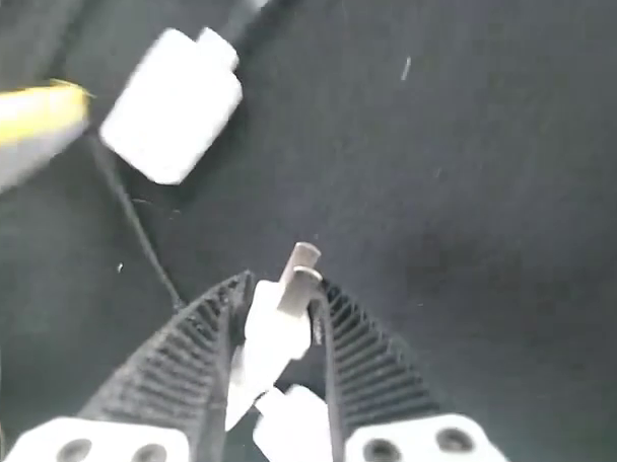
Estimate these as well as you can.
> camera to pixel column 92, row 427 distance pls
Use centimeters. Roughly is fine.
8 centimeters
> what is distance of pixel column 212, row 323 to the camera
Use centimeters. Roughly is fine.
11 centimeters
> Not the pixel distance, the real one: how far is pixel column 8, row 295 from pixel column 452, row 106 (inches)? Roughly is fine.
8 inches
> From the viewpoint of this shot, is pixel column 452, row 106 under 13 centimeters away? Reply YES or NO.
NO
